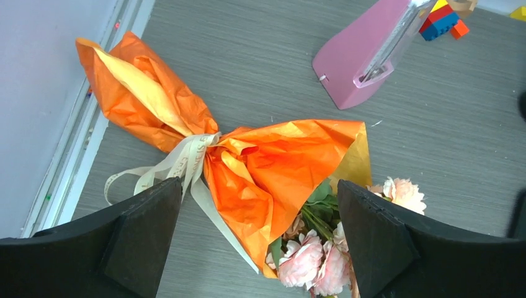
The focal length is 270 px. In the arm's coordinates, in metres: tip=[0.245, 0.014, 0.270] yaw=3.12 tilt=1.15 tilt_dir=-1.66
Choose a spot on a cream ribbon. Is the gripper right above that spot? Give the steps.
Cream ribbon: pixel (183, 162)
Where the gripper would land: (238, 206)
Error right in the image ≈ -0.070 m
Error up in the image ≈ 0.051 m
Image right, in the arm's axes = (cos(yaw), sin(yaw)) = (cos(3.12), sin(3.12)) = (-1.000, 0.022)
Image up, in the arm's axes = (-sin(yaw), cos(yaw)) = (-0.022, -1.000)
Move = error right × image right + error up × image up = -0.070 × (-1.000, 0.022) + 0.051 × (-0.022, -1.000) = (0.069, -0.053) m
Goal = tip + move = (0.245, 0.014) + (0.069, -0.053) = (0.314, -0.039) m
Distance to move = √(0.069² + (-0.053)²) = 0.087 m
Lined up (within 0.02 m)? 0.087 ≥ 0.02, so no
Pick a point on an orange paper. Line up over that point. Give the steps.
Orange paper: pixel (269, 162)
Where the gripper would land: (238, 206)
Error right in the image ≈ 0.041 m
Error up in the image ≈ 0.058 m
Image right, in the arm's axes = (cos(yaw), sin(yaw)) = (cos(3.12), sin(3.12)) = (-1.000, 0.022)
Image up, in the arm's axes = (-sin(yaw), cos(yaw)) = (-0.022, -1.000)
Move = error right × image right + error up × image up = 0.041 × (-1.000, 0.022) + 0.058 × (-0.022, -1.000) = (-0.042, -0.057) m
Goal = tip + move = (0.245, 0.014) + (-0.042, -0.057) = (0.203, -0.043) m
Distance to move = √((-0.042)² + (-0.057)²) = 0.071 m
Lined up before moving (within 0.02 m)? 0.071 ≥ 0.02, so no
